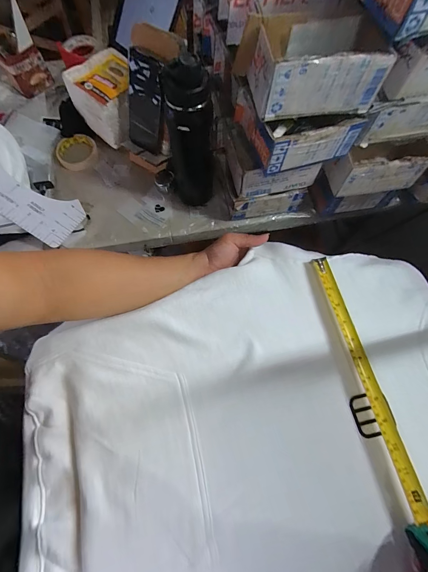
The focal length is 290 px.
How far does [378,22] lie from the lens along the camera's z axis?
1.221ft

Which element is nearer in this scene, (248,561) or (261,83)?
(248,561)

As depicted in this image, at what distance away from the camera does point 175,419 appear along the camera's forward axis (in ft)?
1.191

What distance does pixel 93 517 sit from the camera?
324mm

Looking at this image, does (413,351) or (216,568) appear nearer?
(216,568)

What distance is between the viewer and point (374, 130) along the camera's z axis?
17.97 inches

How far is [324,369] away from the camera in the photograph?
0.381 meters

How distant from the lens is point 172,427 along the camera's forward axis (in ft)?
1.181

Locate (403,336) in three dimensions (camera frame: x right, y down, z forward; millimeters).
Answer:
(266, 71, 404)

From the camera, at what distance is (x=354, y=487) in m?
0.338

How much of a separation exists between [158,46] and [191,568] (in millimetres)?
764

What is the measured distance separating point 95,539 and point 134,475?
71 mm

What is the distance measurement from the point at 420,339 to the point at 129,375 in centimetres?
40.1

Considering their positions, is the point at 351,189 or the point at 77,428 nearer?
the point at 77,428

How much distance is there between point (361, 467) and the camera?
34.5 cm

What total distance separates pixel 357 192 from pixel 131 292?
1.507 feet

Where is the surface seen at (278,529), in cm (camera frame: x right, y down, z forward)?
(7.2, 27.3, 32.3)

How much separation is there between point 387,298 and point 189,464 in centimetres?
35.8

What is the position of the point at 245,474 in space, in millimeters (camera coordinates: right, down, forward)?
(38, 223, 341)

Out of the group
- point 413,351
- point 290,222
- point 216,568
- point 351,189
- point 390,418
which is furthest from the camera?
point 290,222

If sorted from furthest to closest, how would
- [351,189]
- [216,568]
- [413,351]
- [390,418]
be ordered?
[351,189] > [413,351] > [390,418] > [216,568]

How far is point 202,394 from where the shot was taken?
374mm

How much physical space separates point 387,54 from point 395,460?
1.553ft
